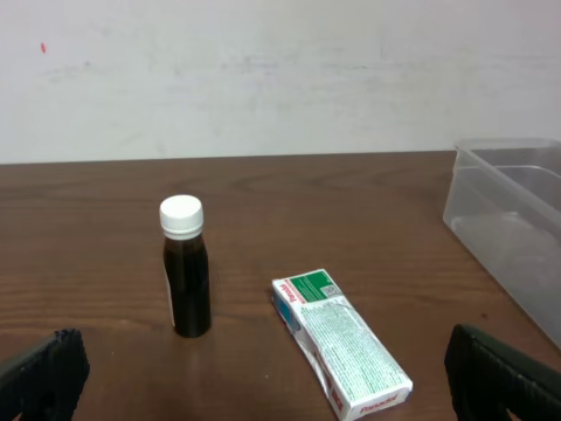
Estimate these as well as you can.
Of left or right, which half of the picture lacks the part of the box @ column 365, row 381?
Left.

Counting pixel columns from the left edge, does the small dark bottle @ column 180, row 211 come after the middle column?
No.

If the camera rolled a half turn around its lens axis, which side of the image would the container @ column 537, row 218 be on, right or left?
Left.

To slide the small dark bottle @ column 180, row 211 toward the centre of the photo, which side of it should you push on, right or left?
Left.

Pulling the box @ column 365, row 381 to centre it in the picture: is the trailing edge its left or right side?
Right.

